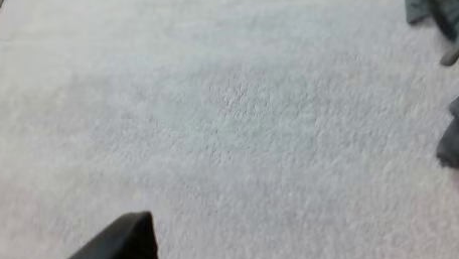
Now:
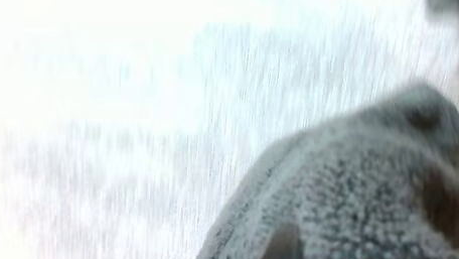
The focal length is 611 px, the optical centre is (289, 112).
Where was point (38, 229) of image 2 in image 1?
out of view
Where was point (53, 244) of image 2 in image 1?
out of view
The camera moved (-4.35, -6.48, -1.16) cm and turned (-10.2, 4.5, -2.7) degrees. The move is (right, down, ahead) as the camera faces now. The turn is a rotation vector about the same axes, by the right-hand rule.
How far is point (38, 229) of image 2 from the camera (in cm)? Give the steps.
In image 1: out of view, so can't triangulate
Depth: about 52.1 cm
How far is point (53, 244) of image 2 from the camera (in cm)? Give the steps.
In image 1: out of view, so can't triangulate
Depth: about 51.0 cm
